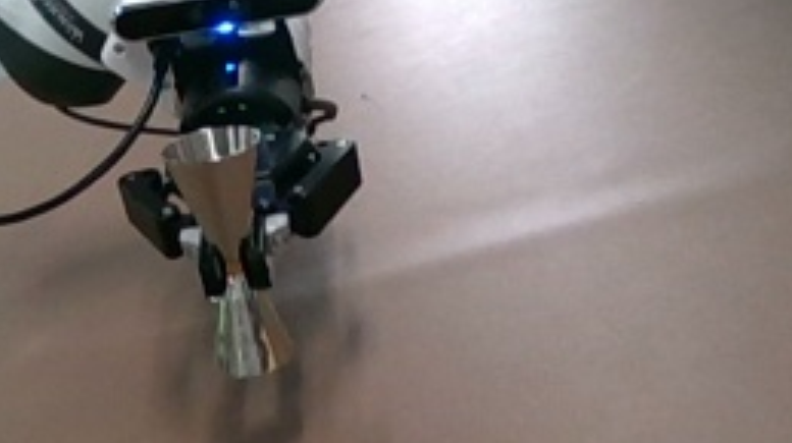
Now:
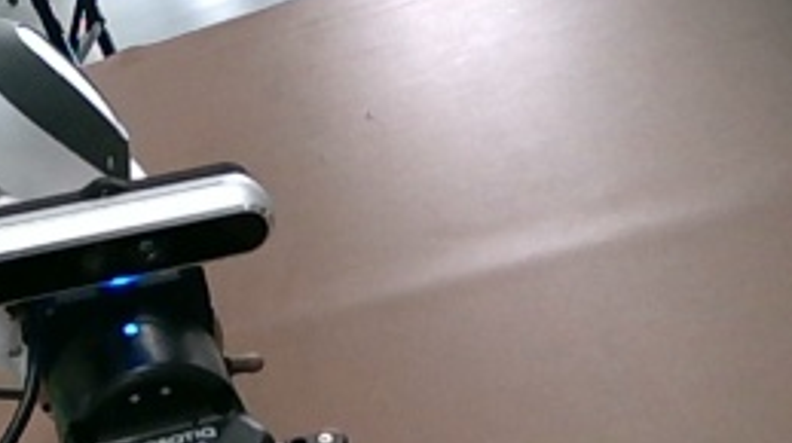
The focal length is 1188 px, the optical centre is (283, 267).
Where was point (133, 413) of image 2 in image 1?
moved
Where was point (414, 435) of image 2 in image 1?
[411, 413]
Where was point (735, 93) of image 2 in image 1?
[735, 67]
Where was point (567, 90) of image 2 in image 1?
[565, 67]
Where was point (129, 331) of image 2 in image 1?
moved
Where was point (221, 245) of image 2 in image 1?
moved
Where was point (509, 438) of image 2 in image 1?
[507, 415]
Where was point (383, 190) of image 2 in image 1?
[379, 170]
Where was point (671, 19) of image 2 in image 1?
out of view
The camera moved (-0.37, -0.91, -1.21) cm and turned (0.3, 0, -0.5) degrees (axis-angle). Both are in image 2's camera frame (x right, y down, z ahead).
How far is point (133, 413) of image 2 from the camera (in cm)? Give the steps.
In image 1: it moved, so can't triangulate
Estimated depth ≈ 35.0 cm
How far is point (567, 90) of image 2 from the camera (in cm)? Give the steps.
In image 1: (565, 67)
Lens distortion: small
Without the rotation = (565, 67) rotated by (-0.3, 0, 0.5) degrees = (566, 76)
Shift in y = 76 - 90 = -14 px
Pixels from centre = 76 - 267 = -191 px
Depth = (focal length * move down - pixels from centre * move ahead) / shift = (1188 * (-0.91) - (-191) * (-1.21)) / (-14) = (-1081.08 - 231.11) / (-14) = -1312.19 / (-14) = 93.7 cm
